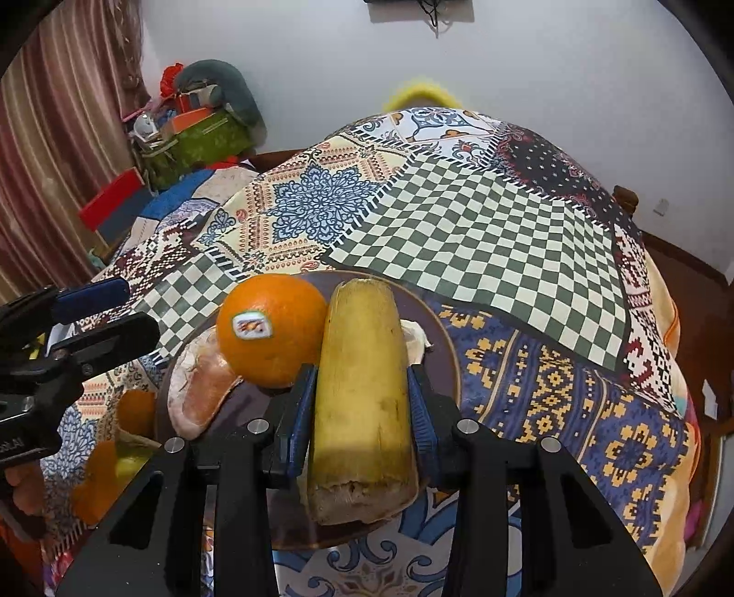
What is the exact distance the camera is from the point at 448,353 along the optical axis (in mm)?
149

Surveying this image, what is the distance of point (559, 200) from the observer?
0.250 metres

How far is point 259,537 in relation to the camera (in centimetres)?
4.1

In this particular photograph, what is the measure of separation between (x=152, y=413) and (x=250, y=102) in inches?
61.24

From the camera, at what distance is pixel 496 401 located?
0.140 metres

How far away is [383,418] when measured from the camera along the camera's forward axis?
8.8cm

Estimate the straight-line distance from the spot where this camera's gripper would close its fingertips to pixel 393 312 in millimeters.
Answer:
36

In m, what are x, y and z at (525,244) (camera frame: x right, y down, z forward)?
(0.146, -0.052, 0.215)

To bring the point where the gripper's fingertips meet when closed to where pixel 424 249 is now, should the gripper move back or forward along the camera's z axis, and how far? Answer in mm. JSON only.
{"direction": "forward", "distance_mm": 103}

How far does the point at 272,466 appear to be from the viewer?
0.213ft

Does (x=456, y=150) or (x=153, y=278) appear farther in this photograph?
(x=456, y=150)

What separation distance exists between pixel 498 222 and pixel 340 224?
0.155 meters

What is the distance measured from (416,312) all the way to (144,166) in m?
1.891

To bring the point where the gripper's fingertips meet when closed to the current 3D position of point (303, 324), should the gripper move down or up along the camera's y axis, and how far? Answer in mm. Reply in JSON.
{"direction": "up", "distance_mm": 27}

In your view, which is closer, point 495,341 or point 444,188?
point 495,341

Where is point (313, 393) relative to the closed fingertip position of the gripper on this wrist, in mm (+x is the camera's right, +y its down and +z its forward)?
(-18, -4, -27)

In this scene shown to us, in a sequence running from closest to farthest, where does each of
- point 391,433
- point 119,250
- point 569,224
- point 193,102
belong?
point 391,433 → point 569,224 → point 119,250 → point 193,102

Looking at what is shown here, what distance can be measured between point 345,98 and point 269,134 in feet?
1.710

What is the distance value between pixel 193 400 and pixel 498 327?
0.661ft

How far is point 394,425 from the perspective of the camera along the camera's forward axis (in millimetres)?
87

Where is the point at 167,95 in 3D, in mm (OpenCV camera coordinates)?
(-1164, -1276, 1070)

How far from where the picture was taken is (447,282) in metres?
0.206

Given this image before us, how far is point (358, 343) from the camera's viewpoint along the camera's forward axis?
0.110 m

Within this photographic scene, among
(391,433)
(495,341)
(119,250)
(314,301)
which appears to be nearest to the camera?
(391,433)

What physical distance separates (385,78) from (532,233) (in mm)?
1136

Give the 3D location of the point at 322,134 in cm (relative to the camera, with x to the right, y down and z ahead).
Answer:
(-18.5, -86.6, 125.6)

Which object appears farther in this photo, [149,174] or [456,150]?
[149,174]
